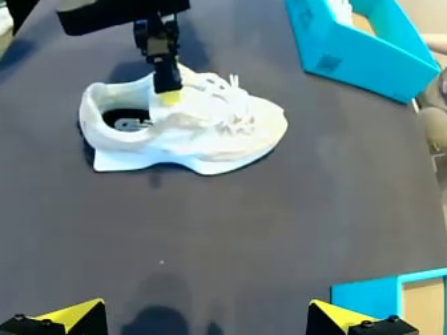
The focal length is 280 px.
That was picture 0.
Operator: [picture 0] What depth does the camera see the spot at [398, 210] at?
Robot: I'd estimate 447 millimeters.
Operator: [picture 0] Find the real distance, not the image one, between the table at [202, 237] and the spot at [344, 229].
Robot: I get 226 millimeters.
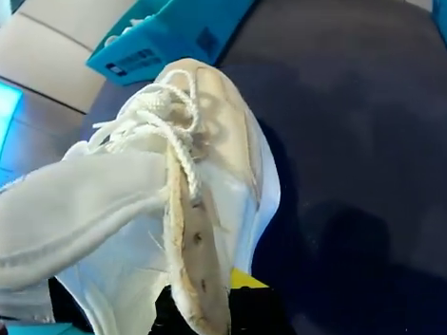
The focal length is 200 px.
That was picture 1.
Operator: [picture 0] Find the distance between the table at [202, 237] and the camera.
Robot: Roughly 361 millimeters from the viewpoint.
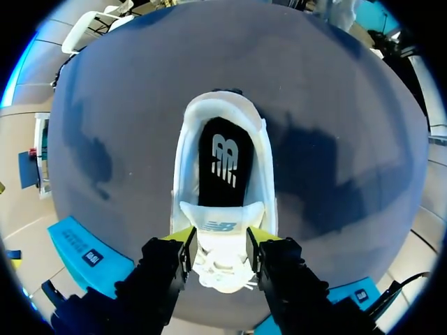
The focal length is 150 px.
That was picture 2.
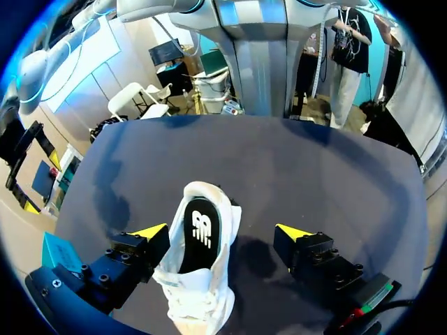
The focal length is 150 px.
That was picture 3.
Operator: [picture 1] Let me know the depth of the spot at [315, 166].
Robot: The spot at [315, 166] sits about 192 millimeters away.
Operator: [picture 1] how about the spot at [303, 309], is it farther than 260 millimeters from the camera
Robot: no
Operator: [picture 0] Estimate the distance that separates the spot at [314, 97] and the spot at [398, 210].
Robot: My estimate is 266 millimeters.
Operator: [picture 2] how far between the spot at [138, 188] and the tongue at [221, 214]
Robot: My estimate is 193 millimeters.
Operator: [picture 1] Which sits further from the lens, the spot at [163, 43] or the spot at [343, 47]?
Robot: That's the spot at [163, 43].
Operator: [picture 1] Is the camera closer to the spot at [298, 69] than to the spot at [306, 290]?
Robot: no
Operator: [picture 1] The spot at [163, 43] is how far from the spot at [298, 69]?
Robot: Looks like 204 millimeters.
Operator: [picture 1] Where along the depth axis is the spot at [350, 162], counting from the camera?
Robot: 175 millimeters.
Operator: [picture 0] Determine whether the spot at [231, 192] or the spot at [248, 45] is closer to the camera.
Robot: The spot at [231, 192] sits closer.
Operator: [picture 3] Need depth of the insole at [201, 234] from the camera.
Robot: 211 millimeters, roughly.
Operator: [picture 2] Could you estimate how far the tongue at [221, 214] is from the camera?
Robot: Around 114 millimeters.
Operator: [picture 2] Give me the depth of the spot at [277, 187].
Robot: Estimated at 202 millimeters.
